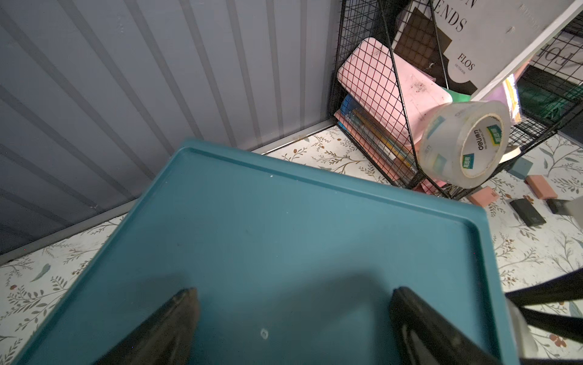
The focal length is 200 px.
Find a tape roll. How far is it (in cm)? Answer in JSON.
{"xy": [464, 141], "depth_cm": 25.2}
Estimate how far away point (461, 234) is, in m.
0.111
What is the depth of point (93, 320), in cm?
9.4
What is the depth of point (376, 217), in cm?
11.9
